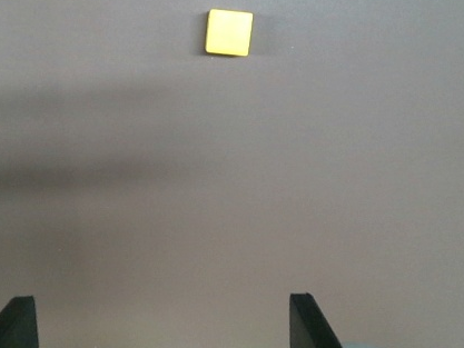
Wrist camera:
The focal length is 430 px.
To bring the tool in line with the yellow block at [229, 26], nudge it right.
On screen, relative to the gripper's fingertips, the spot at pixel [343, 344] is lower.
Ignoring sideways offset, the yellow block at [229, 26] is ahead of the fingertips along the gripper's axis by 37 cm.
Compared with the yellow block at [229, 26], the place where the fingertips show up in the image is lower.
